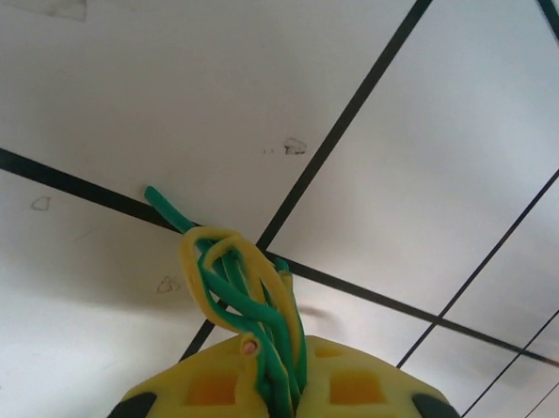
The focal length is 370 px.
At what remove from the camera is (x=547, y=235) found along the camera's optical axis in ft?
0.54

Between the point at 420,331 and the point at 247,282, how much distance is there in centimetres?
10.8

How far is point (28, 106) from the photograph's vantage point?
0.07 meters

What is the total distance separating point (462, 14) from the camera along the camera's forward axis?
0.09 meters

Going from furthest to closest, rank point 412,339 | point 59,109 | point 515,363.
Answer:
point 515,363
point 412,339
point 59,109

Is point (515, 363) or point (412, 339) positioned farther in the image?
point (515, 363)

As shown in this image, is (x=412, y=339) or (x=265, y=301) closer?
(x=265, y=301)

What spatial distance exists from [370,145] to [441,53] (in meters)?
0.03

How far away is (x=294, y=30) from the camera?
8.0 cm

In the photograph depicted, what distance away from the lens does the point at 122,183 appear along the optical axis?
8.0 cm

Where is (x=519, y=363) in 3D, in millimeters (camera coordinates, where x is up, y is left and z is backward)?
(-94, -146, -223)

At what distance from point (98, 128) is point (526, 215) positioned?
0.16 m

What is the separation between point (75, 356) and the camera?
0.09 m

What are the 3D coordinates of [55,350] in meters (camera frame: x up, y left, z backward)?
(-0.036, 0.056, -0.091)

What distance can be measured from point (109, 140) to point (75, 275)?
33 mm

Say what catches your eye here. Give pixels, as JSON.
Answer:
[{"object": "cables", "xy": [247, 299]}]

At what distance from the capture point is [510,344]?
0.667 ft

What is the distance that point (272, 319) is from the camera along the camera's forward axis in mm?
72
